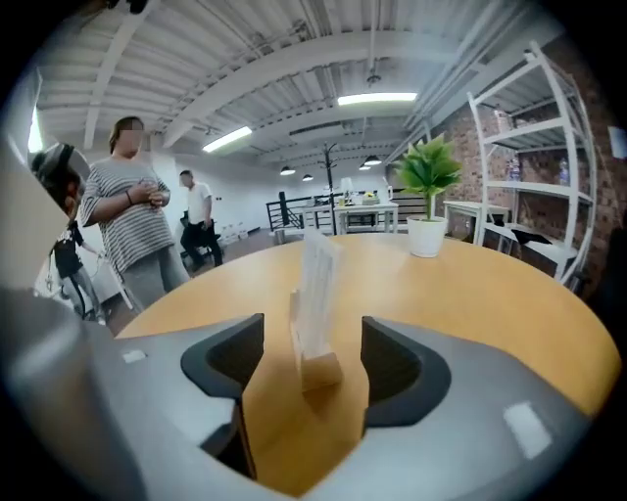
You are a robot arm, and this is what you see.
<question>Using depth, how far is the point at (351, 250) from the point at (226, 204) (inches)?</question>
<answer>approx 205.0 in</answer>
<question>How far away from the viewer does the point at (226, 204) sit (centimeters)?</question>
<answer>About 446.1 cm.</answer>
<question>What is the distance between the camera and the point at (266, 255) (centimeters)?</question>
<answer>Depth: 53.1 cm.</answer>
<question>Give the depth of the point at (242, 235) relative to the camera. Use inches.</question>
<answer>The point at (242, 235) sits about 200.7 in away.</answer>
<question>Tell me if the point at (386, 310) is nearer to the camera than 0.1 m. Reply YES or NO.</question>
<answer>NO.</answer>
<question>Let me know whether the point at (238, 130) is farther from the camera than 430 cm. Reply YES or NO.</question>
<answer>NO.</answer>
